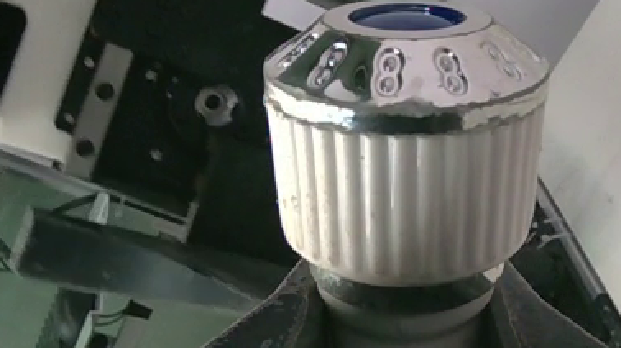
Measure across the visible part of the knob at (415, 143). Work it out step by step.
True size: about 3.4 cm
Opposite edges: (271, 143), (541, 143)
Size in pixels = 541 - 271 = 270 px
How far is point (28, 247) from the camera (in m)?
0.210
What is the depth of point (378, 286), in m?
0.091
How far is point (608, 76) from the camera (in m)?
0.711
